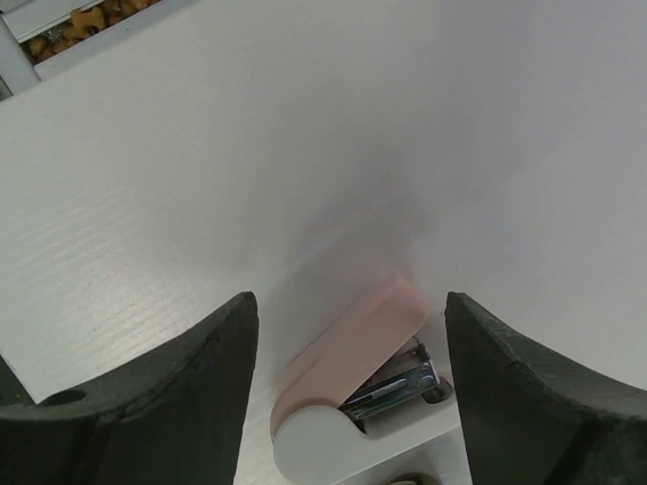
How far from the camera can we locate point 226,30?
0.157 metres

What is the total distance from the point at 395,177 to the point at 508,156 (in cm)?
4.1

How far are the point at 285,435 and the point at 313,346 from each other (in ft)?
0.101

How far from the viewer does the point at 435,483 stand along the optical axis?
17.9 centimetres

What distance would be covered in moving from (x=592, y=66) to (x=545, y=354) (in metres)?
0.125

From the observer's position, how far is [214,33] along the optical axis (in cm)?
15.7

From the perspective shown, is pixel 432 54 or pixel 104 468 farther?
pixel 432 54

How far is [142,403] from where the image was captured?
7.2 cm

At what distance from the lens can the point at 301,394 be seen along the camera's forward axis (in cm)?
14.7

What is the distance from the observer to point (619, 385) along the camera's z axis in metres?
0.076

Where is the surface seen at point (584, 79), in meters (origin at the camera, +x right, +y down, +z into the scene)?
(0.093, -0.058, 0.168)

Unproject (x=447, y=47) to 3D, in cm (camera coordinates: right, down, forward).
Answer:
(4.2, -6.6, 16.3)

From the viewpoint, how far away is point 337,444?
147 mm

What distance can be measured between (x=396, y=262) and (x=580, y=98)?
0.088m

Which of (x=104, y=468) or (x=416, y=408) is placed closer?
(x=104, y=468)

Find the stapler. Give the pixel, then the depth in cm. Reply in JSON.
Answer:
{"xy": [354, 351], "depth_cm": 14.9}

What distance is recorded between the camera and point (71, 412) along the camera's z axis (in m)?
0.063
